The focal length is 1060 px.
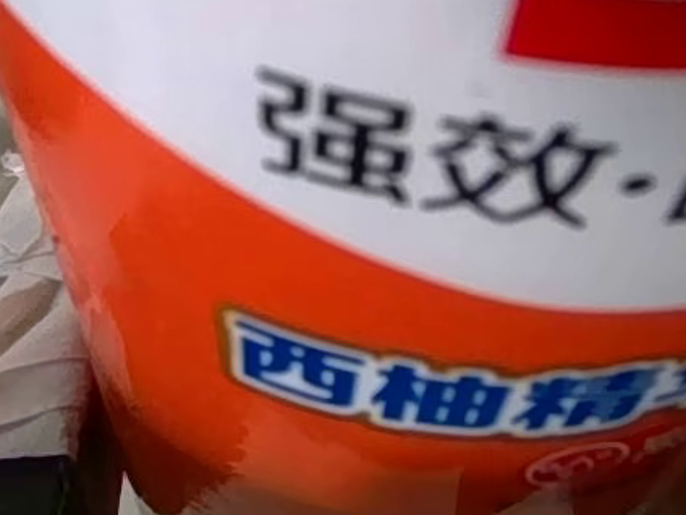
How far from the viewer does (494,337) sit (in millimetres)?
63

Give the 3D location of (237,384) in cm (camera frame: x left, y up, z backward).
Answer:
(0.8, -0.9, -7.3)

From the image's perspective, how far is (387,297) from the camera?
6.1cm

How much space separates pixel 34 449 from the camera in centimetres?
9.1

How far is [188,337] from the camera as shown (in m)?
0.072

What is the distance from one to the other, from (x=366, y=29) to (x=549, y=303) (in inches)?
0.83

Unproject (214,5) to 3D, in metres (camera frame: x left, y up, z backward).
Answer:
(0.006, 0.012, -0.049)

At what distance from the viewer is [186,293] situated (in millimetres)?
68

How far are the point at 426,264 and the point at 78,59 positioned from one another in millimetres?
22

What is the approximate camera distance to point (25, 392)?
0.096 metres

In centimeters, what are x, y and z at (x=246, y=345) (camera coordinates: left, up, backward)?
(0.6, -0.6, -6.9)

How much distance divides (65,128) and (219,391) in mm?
23

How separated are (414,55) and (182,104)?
0.014m

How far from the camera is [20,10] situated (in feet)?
0.190

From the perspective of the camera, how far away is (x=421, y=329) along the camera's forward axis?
0.207 feet

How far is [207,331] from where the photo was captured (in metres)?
0.070
